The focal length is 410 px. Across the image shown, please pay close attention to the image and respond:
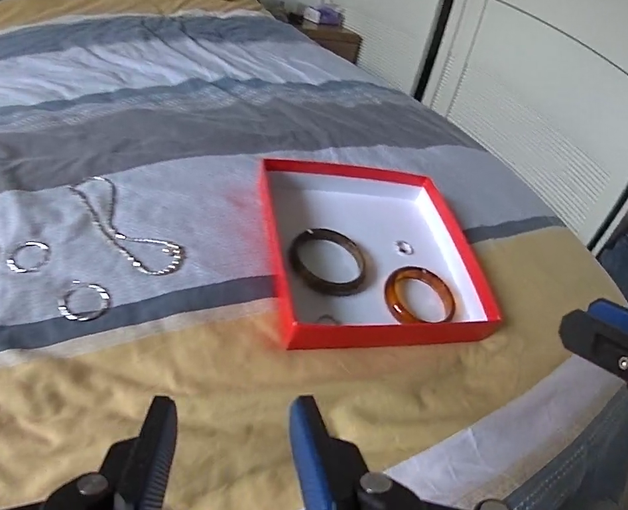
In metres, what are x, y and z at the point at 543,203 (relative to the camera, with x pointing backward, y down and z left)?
(-0.656, -0.103, -0.422)

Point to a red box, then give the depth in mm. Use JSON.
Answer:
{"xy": [379, 335], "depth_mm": 320}

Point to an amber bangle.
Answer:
(420, 296)

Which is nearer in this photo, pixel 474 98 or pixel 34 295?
pixel 34 295

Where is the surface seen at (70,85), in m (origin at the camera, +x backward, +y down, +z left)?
(-0.569, -0.310, 0.399)

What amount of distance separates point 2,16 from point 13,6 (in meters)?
0.062

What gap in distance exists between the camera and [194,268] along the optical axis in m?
0.340

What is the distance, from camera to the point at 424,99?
1.606 m

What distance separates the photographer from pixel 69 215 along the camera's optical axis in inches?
13.73

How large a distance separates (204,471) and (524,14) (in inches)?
59.87

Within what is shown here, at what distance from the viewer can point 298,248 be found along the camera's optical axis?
1.263 feet

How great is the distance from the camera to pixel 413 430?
28.2 centimetres

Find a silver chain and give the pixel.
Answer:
(120, 239)

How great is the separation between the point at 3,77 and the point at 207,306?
0.691 metres

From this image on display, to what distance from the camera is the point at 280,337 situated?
31.5 centimetres

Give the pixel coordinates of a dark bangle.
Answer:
(326, 271)

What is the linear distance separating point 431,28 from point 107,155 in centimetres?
148.6

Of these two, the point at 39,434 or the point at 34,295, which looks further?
the point at 34,295

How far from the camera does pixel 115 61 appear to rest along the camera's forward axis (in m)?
0.676

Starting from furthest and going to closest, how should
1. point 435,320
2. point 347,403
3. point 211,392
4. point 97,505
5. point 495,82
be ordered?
point 495,82 > point 435,320 > point 347,403 > point 211,392 > point 97,505

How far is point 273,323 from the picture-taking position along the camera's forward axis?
32.3 cm
